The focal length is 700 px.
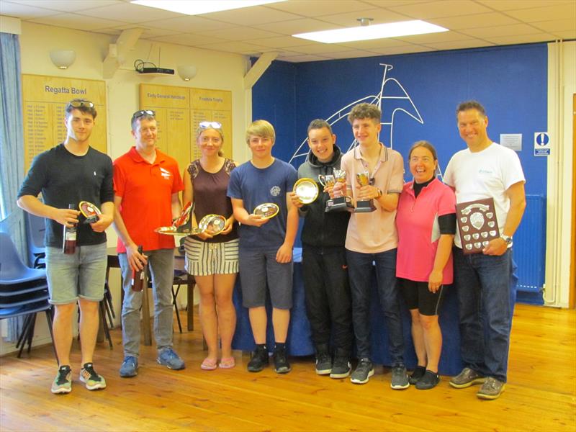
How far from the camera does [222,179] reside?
421 cm

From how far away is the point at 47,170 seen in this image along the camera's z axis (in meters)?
3.79

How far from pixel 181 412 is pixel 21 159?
229cm

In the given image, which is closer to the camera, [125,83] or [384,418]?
[384,418]

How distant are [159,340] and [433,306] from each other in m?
1.75

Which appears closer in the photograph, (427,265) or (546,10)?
(427,265)

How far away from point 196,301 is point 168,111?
1716 millimetres

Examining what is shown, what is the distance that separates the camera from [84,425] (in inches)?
138

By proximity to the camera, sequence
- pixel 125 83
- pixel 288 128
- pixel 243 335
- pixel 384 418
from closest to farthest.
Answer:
pixel 384 418
pixel 243 335
pixel 125 83
pixel 288 128

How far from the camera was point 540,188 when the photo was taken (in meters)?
6.25

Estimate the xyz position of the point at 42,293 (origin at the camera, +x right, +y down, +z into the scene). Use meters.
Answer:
(-1.64, 0.52, 4.66)

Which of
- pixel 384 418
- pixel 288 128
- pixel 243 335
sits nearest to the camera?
pixel 384 418

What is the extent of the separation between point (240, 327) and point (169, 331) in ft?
1.53

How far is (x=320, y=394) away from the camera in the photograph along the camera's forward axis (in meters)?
3.91

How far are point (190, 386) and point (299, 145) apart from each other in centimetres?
410

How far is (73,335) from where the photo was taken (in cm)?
524

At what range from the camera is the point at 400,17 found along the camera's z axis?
5086 millimetres

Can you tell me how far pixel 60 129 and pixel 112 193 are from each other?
1458 mm

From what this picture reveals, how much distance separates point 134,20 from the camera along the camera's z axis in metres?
5.02

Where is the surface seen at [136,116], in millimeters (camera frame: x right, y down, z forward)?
(-899, -592, 4133)

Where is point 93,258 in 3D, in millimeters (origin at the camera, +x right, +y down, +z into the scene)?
(-1091, 241, 3916)

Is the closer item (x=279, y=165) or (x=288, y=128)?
(x=279, y=165)

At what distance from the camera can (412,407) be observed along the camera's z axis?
3705mm
